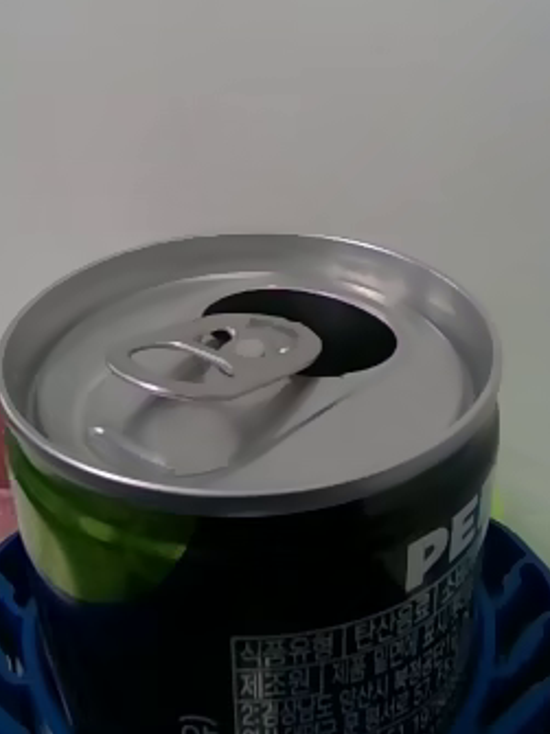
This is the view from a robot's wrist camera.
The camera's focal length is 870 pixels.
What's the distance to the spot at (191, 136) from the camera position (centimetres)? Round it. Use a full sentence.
The z-distance from the camera to the spot at (191, 136) is 50 centimeters.
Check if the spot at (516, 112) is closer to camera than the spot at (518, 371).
yes
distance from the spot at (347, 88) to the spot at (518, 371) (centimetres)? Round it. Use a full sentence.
The estimated distance from the spot at (518, 371) to the spot at (347, 88) is 15 centimeters.
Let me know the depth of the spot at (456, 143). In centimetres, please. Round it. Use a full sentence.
From the lens, the spot at (456, 143) is about 37 centimeters away.
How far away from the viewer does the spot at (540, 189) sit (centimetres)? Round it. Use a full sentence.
The estimated depth of the spot at (540, 189) from the camera is 35 centimeters.
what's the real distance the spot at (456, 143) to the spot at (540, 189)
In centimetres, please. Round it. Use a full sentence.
The vector from the spot at (456, 143) to the spot at (540, 189) has a length of 4 centimeters.
